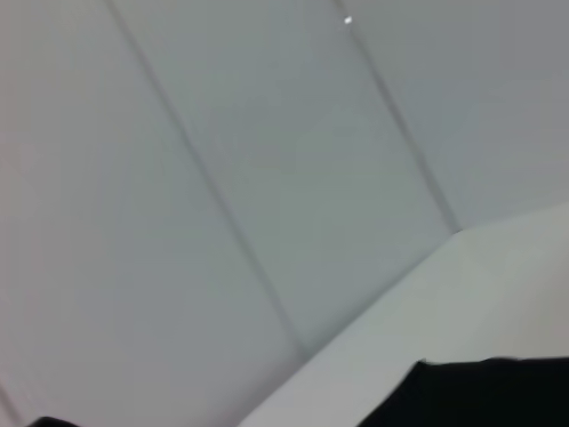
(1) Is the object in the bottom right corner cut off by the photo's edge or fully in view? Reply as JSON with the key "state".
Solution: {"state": "cut off"}
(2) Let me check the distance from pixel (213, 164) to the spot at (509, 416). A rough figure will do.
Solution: approximately 0.59 m
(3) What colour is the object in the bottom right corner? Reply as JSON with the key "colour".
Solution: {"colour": "black"}
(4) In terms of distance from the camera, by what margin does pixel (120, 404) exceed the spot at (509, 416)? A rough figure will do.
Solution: approximately 0.33 m
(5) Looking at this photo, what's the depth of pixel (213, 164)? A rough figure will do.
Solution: approximately 1.05 m
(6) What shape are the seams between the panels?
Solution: They are long, straight lines.
